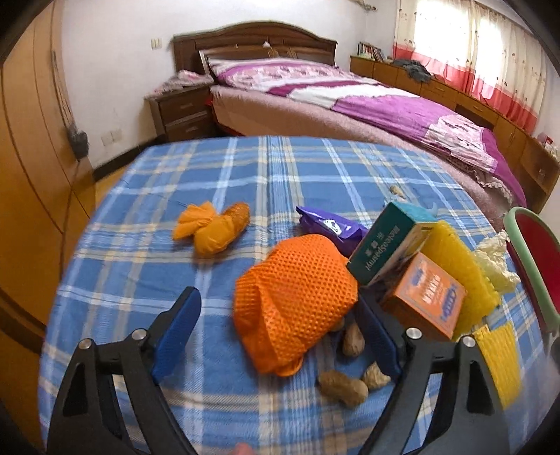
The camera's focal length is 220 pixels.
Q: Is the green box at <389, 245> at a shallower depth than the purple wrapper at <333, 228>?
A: Yes.
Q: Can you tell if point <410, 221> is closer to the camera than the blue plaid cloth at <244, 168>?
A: Yes.
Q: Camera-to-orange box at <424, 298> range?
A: 98 mm.
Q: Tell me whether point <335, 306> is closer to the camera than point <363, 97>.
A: Yes.
